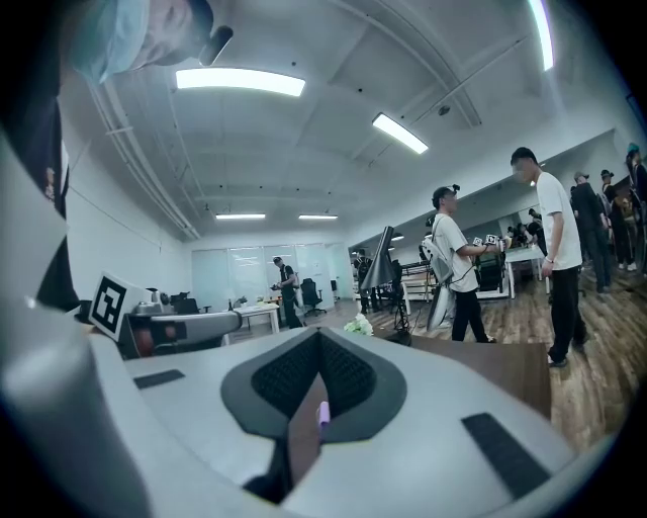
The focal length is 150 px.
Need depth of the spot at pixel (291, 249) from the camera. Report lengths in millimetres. Close to 4914 millimetres.
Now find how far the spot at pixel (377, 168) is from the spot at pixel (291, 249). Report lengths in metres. Straight line: 3.514 metres.
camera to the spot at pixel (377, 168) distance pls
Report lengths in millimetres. The depth is 3625 millimetres.
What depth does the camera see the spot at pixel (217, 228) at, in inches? Maybe 160.3 inches.
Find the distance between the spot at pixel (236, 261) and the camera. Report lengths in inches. I'd estimate 162.6 inches.
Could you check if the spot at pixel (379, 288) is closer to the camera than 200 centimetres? No.
